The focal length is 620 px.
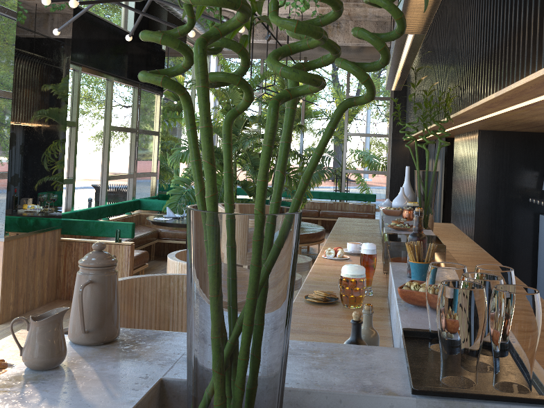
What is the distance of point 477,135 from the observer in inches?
274

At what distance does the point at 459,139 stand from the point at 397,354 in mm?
7313

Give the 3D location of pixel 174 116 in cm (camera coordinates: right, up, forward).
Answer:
(-160, 144, 1021)

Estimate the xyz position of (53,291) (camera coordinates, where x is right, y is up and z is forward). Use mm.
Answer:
(-2278, -898, 6795)

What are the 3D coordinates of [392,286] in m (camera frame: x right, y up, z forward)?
(0.46, -0.31, 2.38)

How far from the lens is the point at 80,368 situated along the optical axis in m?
1.37

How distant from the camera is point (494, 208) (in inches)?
272

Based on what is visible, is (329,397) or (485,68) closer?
(329,397)

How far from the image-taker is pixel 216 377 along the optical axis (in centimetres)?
104

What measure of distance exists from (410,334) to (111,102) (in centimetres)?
771

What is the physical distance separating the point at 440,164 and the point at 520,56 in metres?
7.20

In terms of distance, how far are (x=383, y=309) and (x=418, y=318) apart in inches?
27.7

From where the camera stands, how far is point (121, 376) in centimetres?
132

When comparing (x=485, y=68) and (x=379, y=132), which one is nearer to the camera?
(x=485, y=68)

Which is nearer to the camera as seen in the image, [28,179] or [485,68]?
[485,68]

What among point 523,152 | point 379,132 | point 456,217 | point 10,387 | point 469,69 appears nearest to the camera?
point 10,387

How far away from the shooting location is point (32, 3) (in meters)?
5.87

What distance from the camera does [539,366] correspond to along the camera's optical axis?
1.43 m

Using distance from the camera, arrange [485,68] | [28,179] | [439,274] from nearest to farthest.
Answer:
[439,274], [485,68], [28,179]

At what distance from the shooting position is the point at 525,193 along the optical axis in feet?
22.4

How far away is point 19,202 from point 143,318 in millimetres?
3789

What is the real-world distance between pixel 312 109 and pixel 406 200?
28.7ft

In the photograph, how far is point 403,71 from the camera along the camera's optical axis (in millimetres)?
4438
